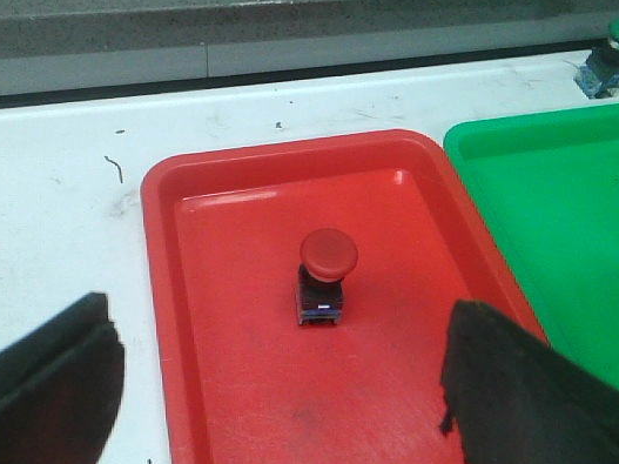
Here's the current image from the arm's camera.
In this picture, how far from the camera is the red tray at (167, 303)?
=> ~15.6 inches
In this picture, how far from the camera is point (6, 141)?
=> ~19.7 inches
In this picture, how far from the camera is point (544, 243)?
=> ~19.5 inches
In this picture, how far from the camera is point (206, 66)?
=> ~21.7 inches
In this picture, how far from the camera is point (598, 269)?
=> ~19.1 inches
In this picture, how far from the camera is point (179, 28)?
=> ~19.6 inches
